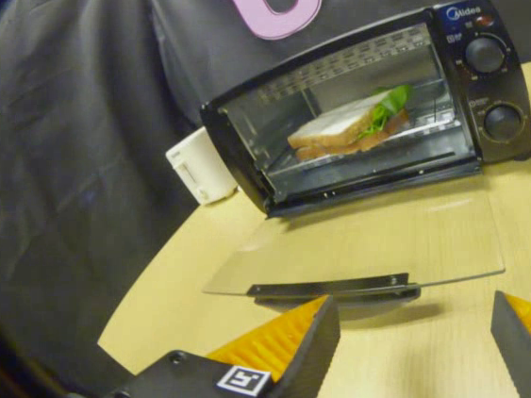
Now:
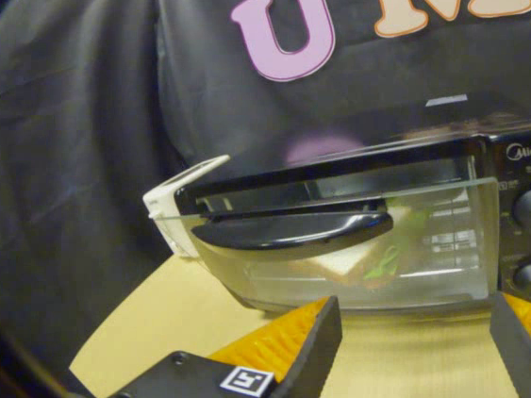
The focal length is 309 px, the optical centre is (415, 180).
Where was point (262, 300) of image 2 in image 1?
[278, 197]
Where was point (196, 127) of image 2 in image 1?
[205, 94]
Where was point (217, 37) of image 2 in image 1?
[212, 13]
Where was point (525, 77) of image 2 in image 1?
[498, 5]
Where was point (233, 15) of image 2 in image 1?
out of view
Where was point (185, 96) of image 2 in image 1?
[190, 70]
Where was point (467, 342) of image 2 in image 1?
[460, 198]
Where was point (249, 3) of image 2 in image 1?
out of view
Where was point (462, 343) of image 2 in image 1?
[456, 199]
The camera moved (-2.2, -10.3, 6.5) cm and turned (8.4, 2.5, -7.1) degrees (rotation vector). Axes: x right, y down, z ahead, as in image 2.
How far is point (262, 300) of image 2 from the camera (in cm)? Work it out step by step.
Same point in image 1: (278, 197)
Lens distortion: too large to triangulate
Depth: about 28.1 cm
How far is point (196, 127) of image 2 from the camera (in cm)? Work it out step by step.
Same point in image 1: (205, 94)
Lens distortion: too large to triangulate
Depth: about 79.8 cm
